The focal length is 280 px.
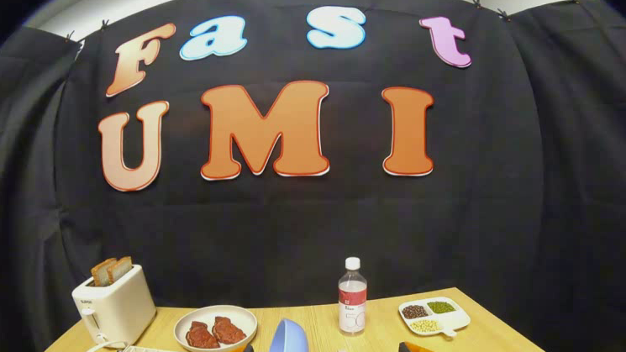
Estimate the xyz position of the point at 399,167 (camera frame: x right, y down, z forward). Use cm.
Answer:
(23.5, -3.3, 73.3)

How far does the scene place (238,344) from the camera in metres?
0.42

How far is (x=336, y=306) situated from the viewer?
2.034 feet

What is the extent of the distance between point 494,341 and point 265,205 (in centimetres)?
67.3

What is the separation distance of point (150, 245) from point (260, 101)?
57.2cm

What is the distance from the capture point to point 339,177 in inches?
28.53

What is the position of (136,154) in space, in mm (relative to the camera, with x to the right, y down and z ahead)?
(-520, -107, 703)

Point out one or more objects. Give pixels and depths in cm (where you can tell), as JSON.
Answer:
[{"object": "cream toaster", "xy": [115, 305], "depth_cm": 38.5}, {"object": "white divided tray", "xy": [433, 316], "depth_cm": 49.4}, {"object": "clear bottle", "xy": [351, 297]}, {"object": "round dish", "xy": [216, 328], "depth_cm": 48.2}]

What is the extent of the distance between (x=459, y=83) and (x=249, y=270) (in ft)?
3.00

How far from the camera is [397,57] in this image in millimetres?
738

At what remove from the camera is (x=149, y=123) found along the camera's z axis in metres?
0.70

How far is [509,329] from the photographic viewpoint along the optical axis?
399 millimetres

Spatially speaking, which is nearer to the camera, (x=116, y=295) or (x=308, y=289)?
(x=116, y=295)

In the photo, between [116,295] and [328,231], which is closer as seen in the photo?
[116,295]

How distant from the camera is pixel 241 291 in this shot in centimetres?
70.0

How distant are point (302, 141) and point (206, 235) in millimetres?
391

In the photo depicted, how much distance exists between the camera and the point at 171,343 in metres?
0.43
